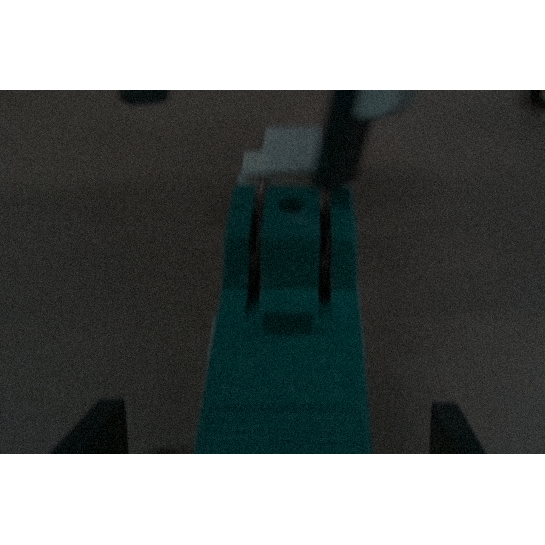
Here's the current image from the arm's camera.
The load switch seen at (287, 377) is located 3.4 cm from the end effector's fingertips.
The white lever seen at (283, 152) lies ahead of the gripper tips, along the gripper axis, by 3.9 cm.
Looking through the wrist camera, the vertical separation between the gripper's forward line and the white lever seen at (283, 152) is 9.1 cm up.
